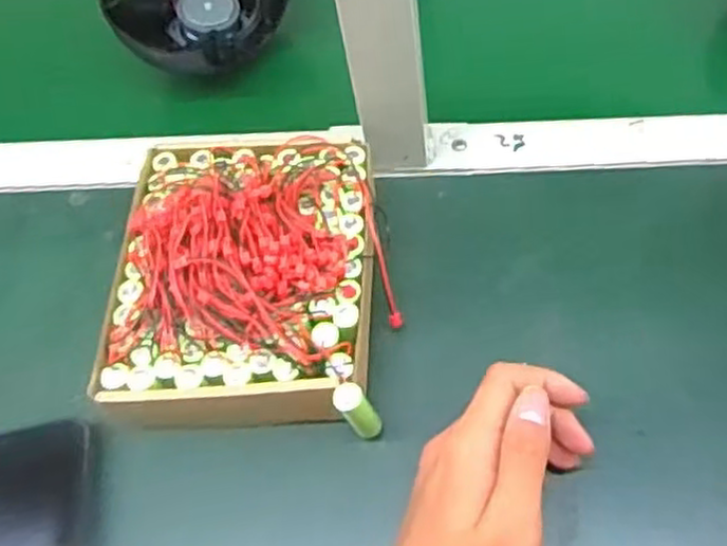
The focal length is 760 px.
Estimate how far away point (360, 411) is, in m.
0.394
